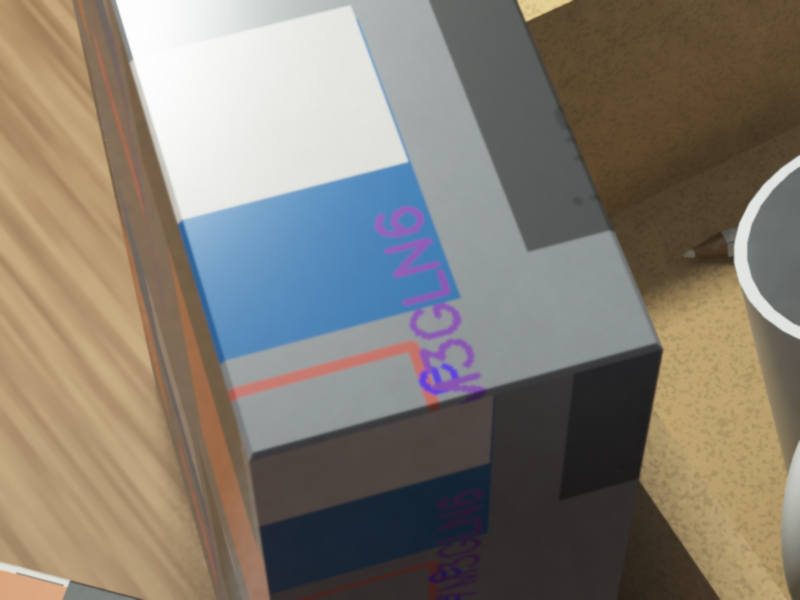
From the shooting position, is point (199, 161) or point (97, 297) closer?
point (199, 161)

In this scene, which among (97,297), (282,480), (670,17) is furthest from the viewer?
(97,297)

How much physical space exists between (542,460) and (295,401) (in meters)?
0.04

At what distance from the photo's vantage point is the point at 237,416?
11.54 inches

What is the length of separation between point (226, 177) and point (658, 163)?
1.184 ft

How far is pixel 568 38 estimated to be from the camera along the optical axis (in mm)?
577

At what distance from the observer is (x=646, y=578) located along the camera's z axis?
52.1cm

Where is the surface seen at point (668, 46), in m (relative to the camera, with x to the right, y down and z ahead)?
(0.074, -0.069, 0.607)

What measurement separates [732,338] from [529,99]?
340 millimetres

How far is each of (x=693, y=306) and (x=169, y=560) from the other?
0.559 feet

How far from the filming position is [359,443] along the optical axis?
29.5 centimetres

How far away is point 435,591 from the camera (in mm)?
345

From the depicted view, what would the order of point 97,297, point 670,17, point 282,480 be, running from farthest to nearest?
point 97,297
point 670,17
point 282,480

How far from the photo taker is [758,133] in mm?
676

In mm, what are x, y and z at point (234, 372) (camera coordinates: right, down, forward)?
(-22, 10, 296)

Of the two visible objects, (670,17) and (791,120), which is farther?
(791,120)

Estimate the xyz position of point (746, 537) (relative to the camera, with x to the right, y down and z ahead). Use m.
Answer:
(0.096, 0.066, 0.614)

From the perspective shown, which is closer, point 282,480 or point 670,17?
point 282,480

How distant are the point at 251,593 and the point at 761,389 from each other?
11.29 inches

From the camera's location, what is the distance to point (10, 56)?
70.6 centimetres

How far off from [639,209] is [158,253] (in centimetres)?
29.9

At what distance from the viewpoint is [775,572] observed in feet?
2.00

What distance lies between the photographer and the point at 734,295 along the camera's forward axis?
0.66 meters
